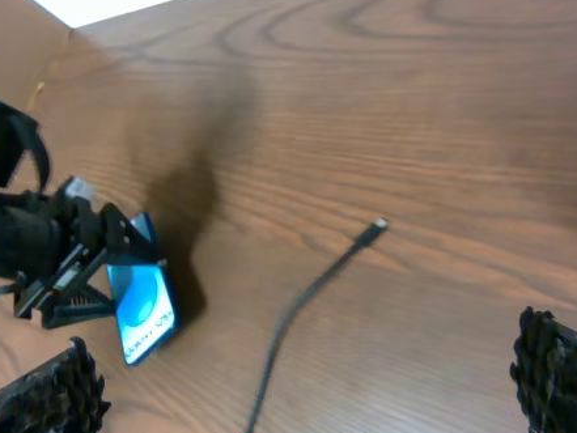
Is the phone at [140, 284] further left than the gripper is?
Yes.
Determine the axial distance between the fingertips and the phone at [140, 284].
11.2 inches.
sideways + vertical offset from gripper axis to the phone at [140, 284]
Left by 6.0 inches, down by 6.6 inches.
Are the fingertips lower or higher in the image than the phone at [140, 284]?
Lower.
